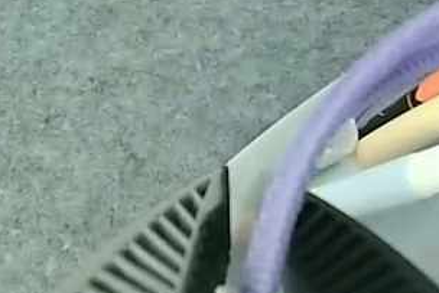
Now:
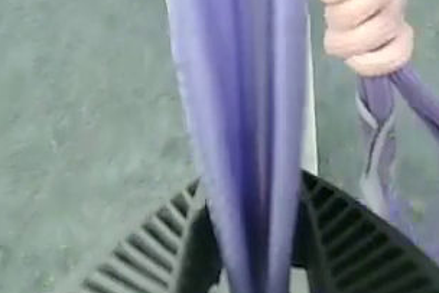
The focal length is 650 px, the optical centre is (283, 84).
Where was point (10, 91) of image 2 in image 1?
out of view
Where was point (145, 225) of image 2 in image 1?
on the gripper
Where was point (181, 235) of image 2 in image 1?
on the gripper
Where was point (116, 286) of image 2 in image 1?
on the gripper
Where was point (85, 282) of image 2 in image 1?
on the gripper
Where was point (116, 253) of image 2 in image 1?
on the gripper
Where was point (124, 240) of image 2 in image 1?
on the gripper
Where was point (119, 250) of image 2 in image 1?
on the gripper
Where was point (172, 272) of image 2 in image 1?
on the gripper
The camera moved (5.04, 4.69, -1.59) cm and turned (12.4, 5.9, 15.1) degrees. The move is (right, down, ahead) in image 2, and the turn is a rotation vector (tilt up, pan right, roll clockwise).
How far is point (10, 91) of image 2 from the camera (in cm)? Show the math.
Same point in image 1: out of view, so can't triangulate
Estimated depth ≈ 37.2 cm
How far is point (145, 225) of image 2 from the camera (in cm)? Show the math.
Same point in image 1: it moves with the camera, so can't triangulate
Estimated depth ≈ 10.9 cm
